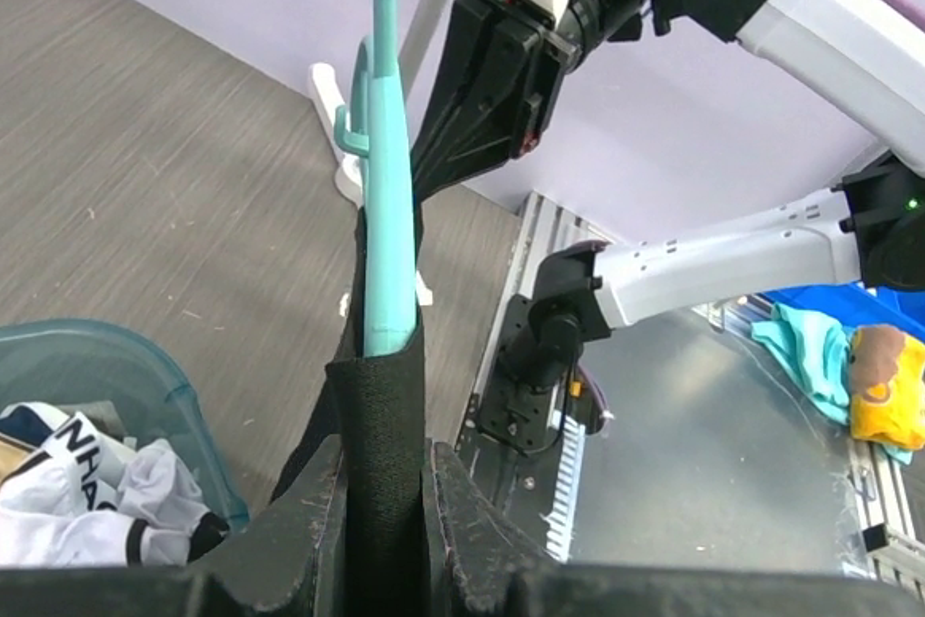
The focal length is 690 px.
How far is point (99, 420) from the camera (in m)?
0.495
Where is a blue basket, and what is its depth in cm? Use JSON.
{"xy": [917, 312], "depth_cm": 102.5}
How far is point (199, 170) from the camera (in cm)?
70.9
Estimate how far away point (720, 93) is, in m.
0.756
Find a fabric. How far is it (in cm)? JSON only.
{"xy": [75, 520], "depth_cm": 39.3}
